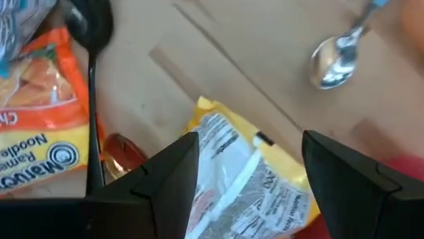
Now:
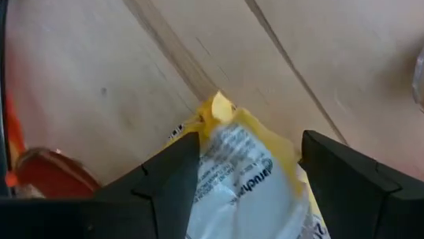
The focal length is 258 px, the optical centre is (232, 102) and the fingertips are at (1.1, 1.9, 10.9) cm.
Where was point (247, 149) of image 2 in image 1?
[222, 126]
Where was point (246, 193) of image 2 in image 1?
[220, 153]
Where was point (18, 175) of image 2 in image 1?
[104, 153]
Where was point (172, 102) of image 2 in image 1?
[180, 106]
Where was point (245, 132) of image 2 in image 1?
[220, 115]
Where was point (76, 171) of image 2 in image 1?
[133, 146]
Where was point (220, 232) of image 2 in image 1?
[207, 176]
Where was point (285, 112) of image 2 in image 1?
[244, 101]
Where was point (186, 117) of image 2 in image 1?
[188, 114]
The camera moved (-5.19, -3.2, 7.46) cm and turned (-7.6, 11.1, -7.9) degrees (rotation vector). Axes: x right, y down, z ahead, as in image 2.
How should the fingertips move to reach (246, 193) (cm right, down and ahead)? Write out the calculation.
Same point in image 1: (220, 153)
Lens distortion: small
Without the rotation = (220, 153) rotated by (7.6, -11.1, 7.9) degrees = (165, 114)
Parallax in x = 165 − 246 = -81 px
Pixels from centre = 165 − 232 = -67 px
Depth = (focal length × move right − pixels from centre × move ahead) ÷ parallax = (258 × (-5.19) − (-67) × 7.46) ÷ (-81) = (-1339.02 − (-499.82)) ÷ (-81) = -839.2 ÷ (-81) = 10.4 cm
Right of the camera = (x − centre x) × depth ÷ focal length = (246 − 232) × 10.4 ÷ 258 = 0.6 cm
Down from the camera = (y − centre y) × depth ÷ focal length = (193 − 102) × 10.4 ÷ 258 = 3.7 cm
From the fingertips = (right, down, depth) − fingertips = (0.6, 3.7, 10.4) − (1.1, 1.9, 10.9) = (-0.5, 1.8, -0.5) cm
Between the fingers? maybe
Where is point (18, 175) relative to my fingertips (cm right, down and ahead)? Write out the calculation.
Same point in image 1: (104, 153)
Lens distortion: small
Without the rotation = (104, 153) rotated by (7.6, -11.1, 7.9) degrees = (32, 99)
Parallax in y = 99 − 175 = -76 px
Pixels from centre = 99 − 102 = -3 px
Depth = (focal length × move down − pixels from centre × move ahead) ÷ parallax = (258 × (-3.2) − (-3) × 7.46) ÷ (-76) = (-825.6 − (-22.38)) ÷ (-76) = -803.22 ÷ (-76) = 10.6 cm
Right of the camera = (x − centre x) × depth ÷ focal length = (18 − 232) × 10.6 ÷ 258 = -8.8 cm
Down from the camera = (y − centre y) × depth ÷ focal length = (175 − 102) × 10.6 ÷ 258 = 3.0 cm
From the fingertips = (right, down, depth) − fingertips = (-8.8, 3.0, 10.6) − (1.1, 1.9, 10.9) = (-9.9, 1.1, -0.3) cm
Between the fingers? no
